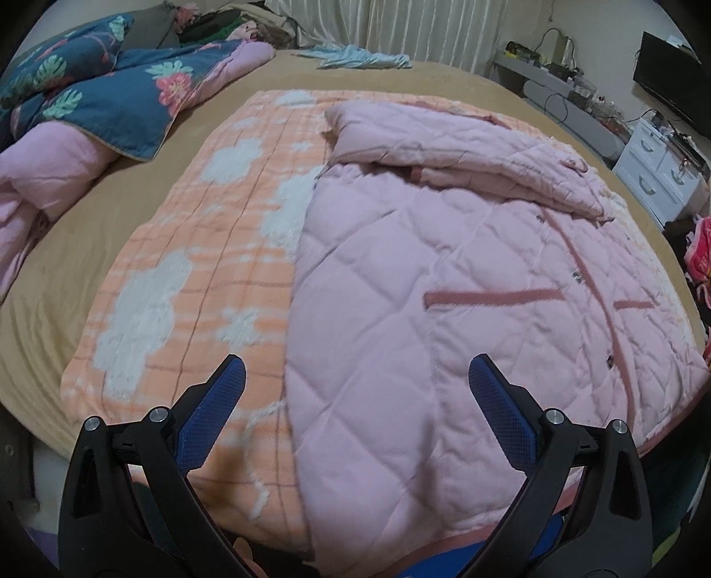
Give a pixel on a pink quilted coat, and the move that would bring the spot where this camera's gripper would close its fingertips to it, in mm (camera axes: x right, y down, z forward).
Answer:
[444, 275], offset (68, -41, 70)

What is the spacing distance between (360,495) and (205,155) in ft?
1.606

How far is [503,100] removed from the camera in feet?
2.788

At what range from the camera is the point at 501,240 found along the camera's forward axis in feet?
0.778

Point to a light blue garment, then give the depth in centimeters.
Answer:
(355, 57), 86.9 centimeters

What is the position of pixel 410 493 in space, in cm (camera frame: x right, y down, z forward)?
(3.2, 12.0, 12.0)

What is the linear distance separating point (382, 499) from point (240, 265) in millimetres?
209

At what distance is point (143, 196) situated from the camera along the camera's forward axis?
30.9cm

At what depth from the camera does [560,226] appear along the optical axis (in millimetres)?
281

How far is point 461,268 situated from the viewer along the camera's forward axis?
0.208 meters

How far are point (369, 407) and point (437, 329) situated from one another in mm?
67

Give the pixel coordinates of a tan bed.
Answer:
(66, 248)

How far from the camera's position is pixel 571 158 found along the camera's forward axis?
331mm

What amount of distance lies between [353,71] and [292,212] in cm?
88.1

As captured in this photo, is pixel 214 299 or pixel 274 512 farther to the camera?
pixel 214 299

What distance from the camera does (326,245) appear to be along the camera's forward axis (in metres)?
0.205

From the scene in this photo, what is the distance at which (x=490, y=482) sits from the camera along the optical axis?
121 mm

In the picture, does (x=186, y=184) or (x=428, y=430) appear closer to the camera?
(x=428, y=430)

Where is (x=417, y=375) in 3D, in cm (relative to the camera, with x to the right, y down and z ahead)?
(3.6, 5.4, 15.2)
